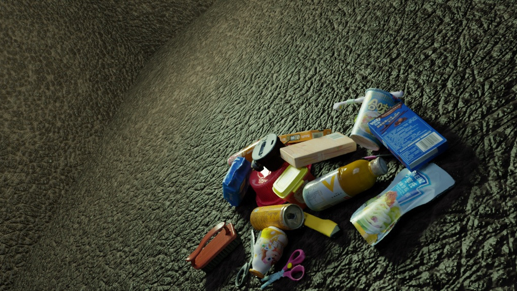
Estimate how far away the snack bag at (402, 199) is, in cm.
87.0
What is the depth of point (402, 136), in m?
0.902
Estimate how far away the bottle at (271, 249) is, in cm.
102.1
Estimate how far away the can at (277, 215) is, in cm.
106.8
